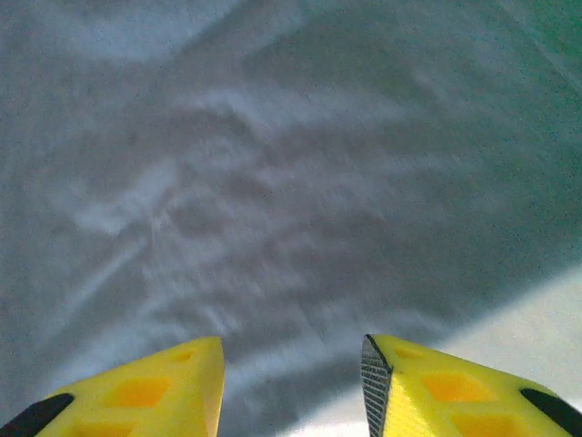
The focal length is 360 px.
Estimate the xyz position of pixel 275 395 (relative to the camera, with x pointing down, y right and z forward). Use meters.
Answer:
(0.086, -0.005, 0.175)

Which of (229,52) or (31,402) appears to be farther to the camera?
(31,402)

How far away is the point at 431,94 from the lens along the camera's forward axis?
0.453ft

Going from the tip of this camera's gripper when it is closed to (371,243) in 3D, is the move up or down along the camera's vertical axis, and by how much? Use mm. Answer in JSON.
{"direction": "up", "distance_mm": 25}

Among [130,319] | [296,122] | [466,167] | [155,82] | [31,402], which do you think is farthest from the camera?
[31,402]

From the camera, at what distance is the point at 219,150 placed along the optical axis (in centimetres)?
17.1

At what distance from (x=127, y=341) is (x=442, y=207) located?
7.08 inches

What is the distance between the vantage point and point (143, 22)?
0.177 meters

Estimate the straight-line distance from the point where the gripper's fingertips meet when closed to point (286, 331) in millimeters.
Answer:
78

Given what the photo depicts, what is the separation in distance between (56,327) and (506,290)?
246 millimetres

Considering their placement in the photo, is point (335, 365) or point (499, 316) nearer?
point (499, 316)

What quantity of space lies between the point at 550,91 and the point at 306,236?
10.6 centimetres

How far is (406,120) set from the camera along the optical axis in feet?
0.466

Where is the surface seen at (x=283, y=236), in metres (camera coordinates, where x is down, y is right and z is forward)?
(0.008, -0.002, 0.165)

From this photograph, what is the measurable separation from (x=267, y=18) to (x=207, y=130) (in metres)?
0.057

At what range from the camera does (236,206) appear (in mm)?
171

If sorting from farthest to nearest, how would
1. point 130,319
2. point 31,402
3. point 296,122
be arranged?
point 31,402
point 130,319
point 296,122

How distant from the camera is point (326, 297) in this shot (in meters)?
0.161

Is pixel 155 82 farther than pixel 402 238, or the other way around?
pixel 155 82

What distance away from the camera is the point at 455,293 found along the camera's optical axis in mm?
143

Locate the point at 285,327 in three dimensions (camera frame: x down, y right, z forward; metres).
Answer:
(0.051, -0.001, 0.169)

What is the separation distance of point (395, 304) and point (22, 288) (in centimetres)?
22.8

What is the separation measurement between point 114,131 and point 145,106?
0.024m

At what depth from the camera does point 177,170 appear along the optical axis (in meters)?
0.179

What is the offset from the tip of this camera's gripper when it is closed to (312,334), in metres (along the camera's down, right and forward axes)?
(0.018, 0.010, 0.072)

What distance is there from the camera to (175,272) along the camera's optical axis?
7.33 inches

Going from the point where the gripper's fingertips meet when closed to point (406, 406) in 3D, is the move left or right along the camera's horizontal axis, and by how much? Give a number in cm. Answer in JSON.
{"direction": "right", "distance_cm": 1.9}
